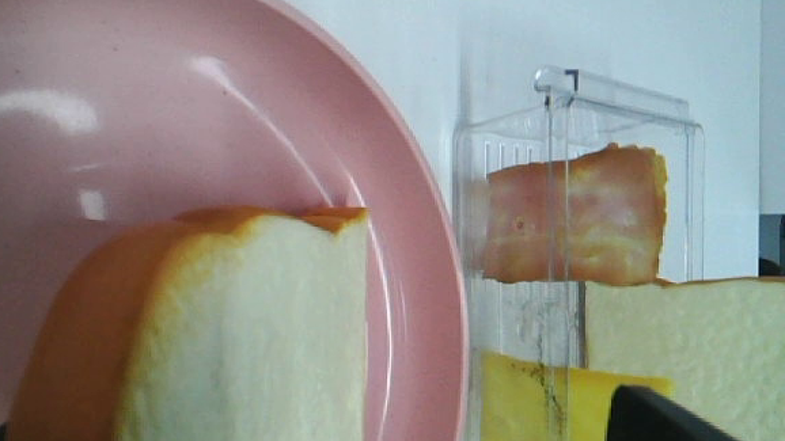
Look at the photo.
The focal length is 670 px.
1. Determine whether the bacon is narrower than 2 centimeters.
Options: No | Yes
No
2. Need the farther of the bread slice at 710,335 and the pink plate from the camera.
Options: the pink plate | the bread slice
the bread slice
